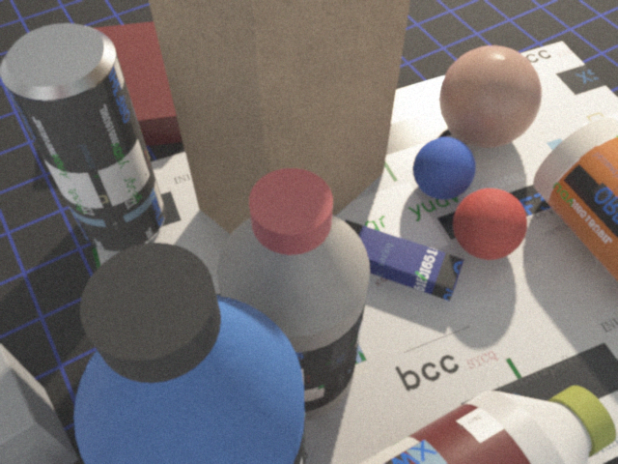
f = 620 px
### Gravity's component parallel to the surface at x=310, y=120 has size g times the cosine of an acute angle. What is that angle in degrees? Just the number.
0

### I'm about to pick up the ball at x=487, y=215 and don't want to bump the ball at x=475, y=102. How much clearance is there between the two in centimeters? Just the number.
4

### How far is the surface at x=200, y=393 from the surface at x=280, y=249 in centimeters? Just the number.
8

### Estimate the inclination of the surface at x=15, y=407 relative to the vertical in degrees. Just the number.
90

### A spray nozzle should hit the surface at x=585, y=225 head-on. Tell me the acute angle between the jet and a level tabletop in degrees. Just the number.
1

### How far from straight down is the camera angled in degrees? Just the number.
35

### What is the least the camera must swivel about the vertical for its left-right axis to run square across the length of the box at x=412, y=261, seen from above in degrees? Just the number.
67

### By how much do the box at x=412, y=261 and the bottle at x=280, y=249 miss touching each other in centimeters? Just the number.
4

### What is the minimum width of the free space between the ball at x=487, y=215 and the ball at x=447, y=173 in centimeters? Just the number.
1

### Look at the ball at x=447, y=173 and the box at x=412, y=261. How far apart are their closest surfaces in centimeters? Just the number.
4

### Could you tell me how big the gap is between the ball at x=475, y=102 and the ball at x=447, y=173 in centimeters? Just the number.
1

